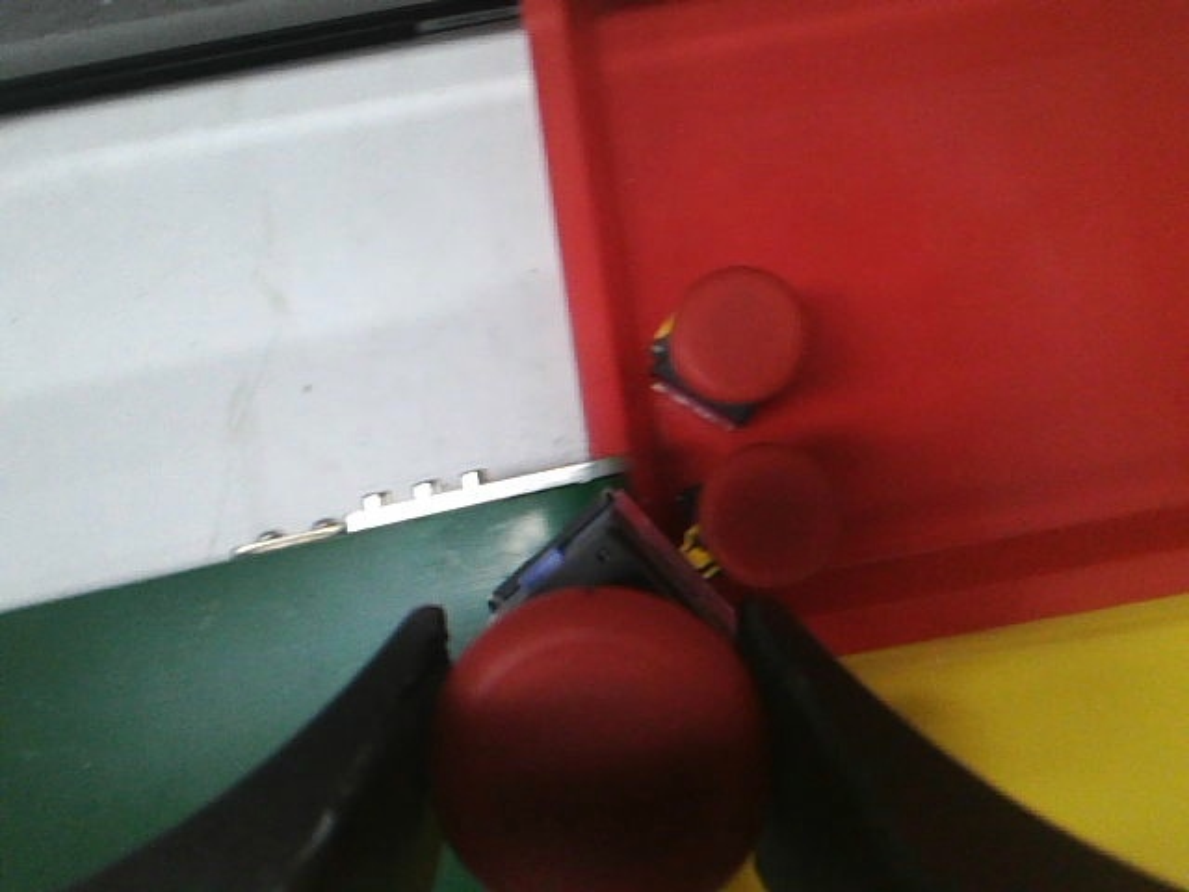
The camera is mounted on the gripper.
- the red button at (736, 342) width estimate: 35 millimetres
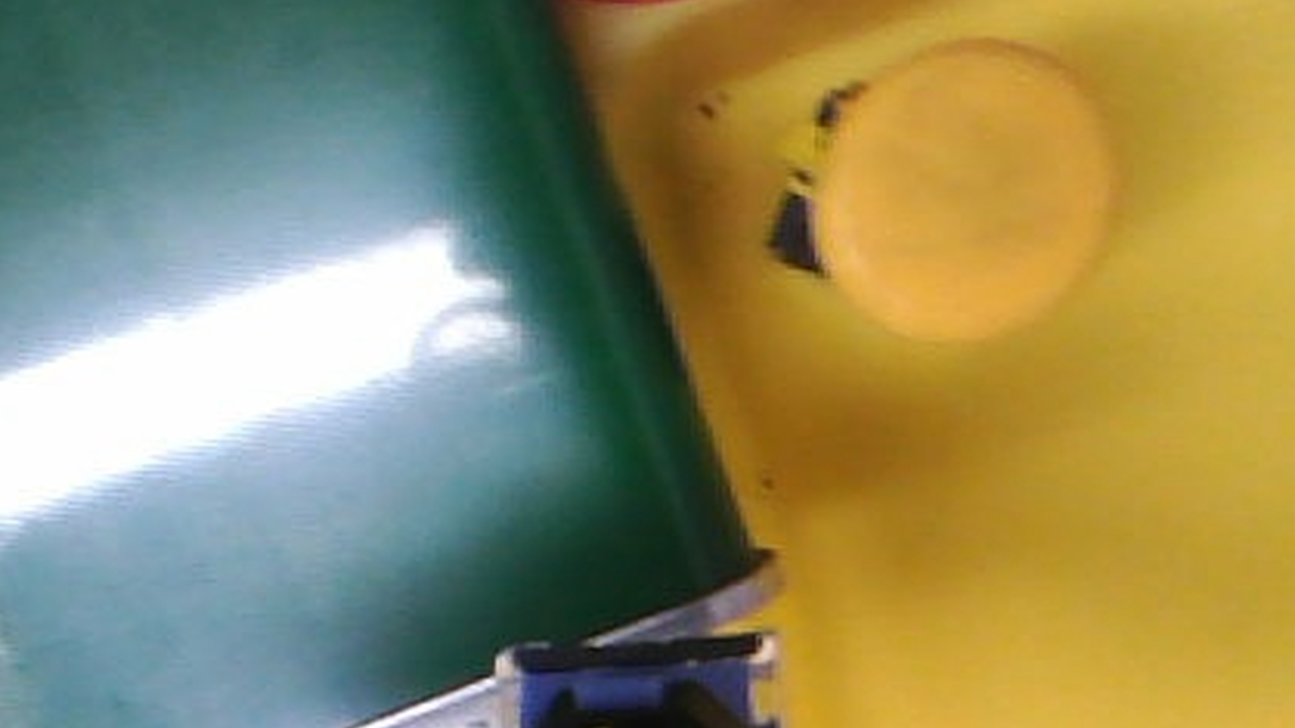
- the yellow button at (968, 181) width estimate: 37 millimetres
